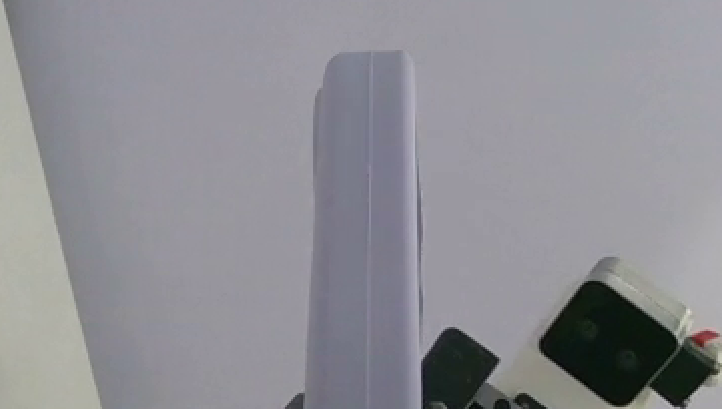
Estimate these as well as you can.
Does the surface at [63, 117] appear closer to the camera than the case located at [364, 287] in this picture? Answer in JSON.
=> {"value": false}
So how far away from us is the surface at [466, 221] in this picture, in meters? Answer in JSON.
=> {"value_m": 0.841}
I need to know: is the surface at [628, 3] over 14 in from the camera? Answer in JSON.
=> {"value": true}
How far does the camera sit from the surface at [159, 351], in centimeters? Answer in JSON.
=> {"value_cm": 83.2}
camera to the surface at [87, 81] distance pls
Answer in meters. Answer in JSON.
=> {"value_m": 0.880}
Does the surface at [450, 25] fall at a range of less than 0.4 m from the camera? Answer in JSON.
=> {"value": false}
